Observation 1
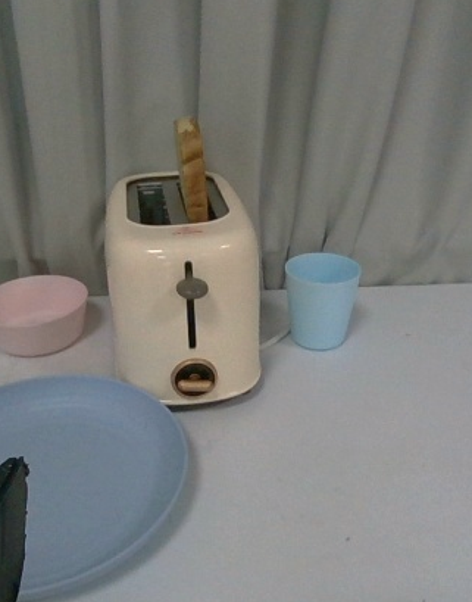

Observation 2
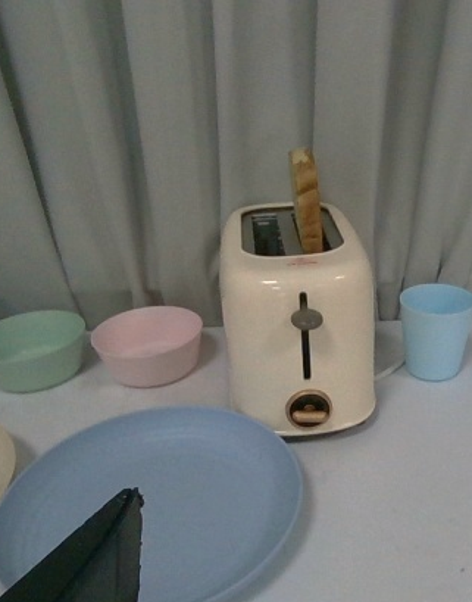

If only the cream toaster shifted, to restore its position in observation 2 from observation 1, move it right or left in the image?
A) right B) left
A) right
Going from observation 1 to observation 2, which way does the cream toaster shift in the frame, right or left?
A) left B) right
B) right
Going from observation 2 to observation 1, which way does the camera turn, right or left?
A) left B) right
B) right
